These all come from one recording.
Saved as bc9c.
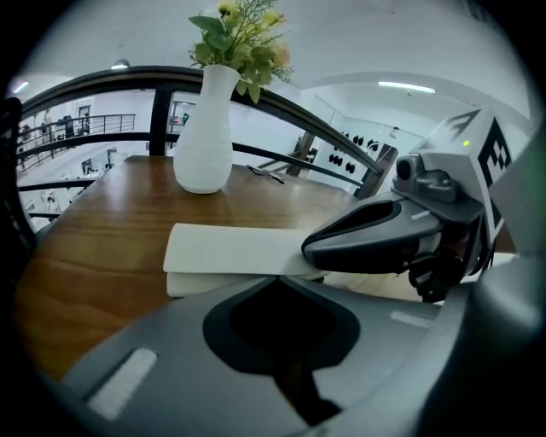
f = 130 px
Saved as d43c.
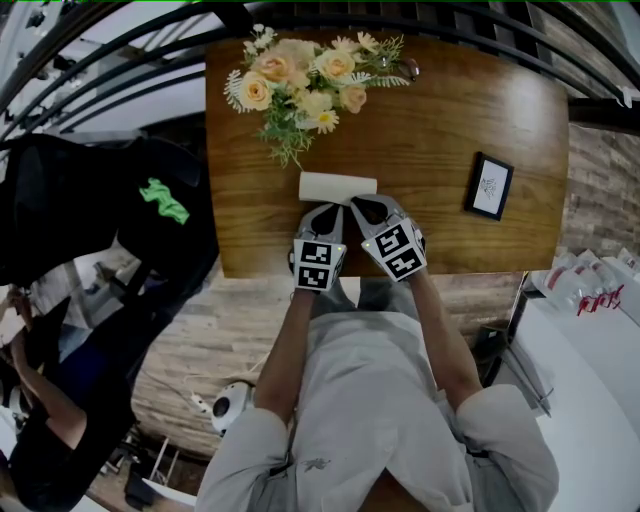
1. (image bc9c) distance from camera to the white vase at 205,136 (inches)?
6.2 inches
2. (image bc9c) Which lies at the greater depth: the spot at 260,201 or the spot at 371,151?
the spot at 371,151
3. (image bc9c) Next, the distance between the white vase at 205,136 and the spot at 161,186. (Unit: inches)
4.8 inches
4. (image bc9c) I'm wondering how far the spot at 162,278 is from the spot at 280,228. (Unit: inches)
6.5 inches
